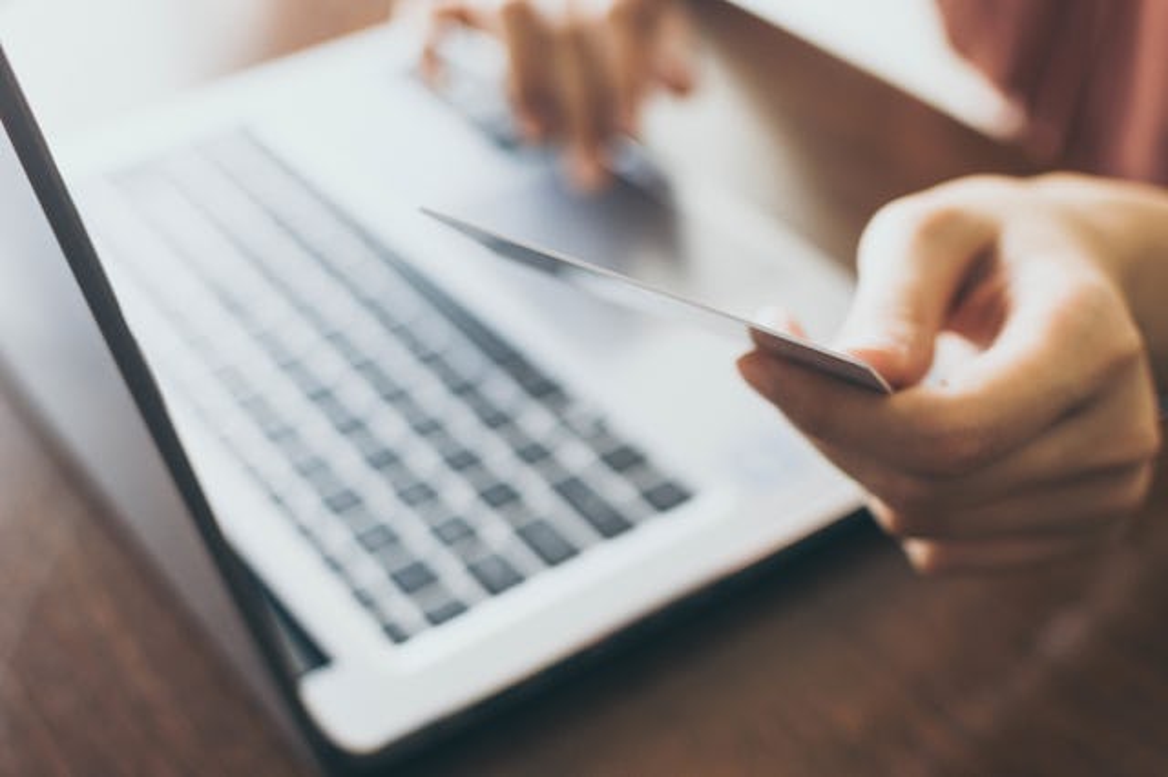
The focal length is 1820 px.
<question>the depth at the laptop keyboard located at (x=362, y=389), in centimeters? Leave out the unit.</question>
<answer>48.9</answer>
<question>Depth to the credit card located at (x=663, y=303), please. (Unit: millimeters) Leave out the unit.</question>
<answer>299</answer>
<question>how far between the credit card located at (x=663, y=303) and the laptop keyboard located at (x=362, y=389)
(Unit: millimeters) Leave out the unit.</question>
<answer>204</answer>
